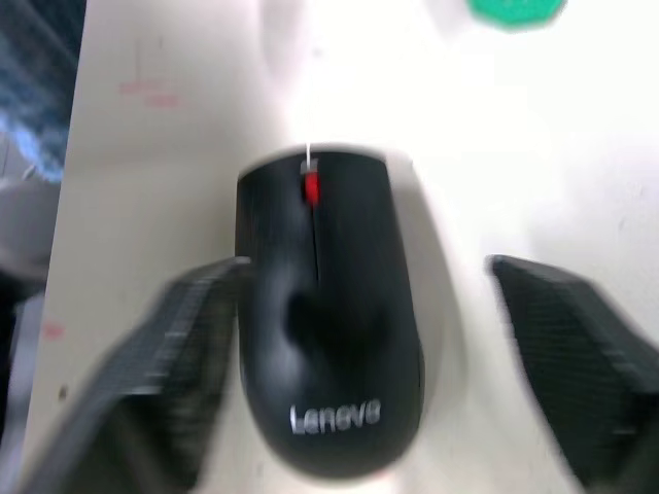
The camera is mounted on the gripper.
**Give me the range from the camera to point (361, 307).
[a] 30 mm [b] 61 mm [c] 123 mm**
c

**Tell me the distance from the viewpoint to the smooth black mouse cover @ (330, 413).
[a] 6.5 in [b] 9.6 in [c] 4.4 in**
c

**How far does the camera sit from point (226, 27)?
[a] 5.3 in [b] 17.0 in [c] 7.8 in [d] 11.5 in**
c

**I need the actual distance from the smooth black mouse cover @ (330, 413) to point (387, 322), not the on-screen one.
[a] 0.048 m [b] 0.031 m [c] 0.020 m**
b

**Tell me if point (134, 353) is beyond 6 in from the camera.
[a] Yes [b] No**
b

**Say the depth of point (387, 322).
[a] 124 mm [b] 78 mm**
a

